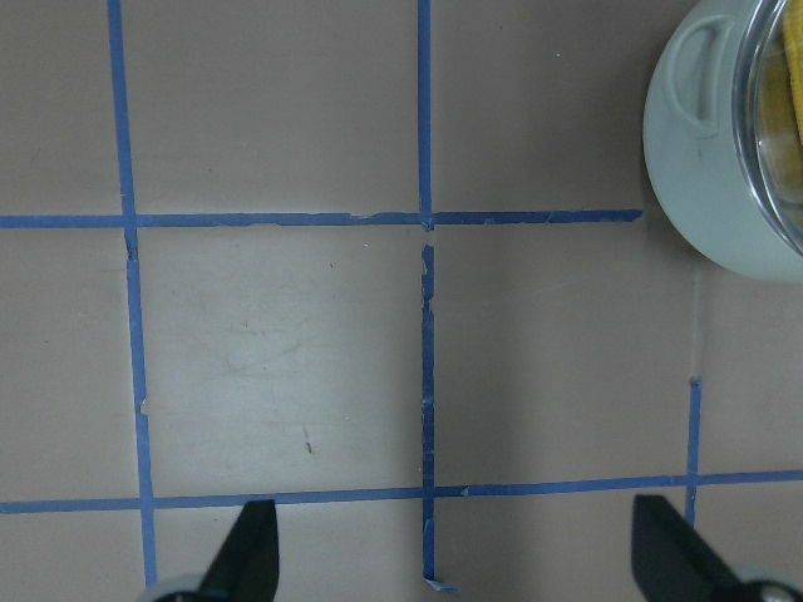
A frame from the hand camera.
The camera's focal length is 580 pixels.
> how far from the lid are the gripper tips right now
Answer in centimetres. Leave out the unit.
43.2
